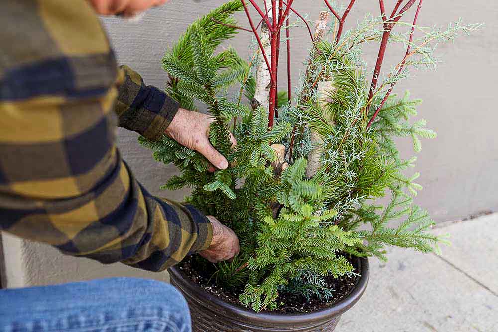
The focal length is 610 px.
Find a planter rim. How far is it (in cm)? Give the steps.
Pixel: (277, 315)
Endpoints: (177, 285), (356, 300)
Size in the image = sqrt((356 - 177)**2 + (300 - 285)**2) = 180 px
True size ~ 35.0 cm
Distance = focal length * true size / size in the image = 610 * 35.0 / 180 = 118.6 cm
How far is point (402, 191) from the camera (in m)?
1.30
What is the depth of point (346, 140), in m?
1.17
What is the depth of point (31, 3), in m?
0.72
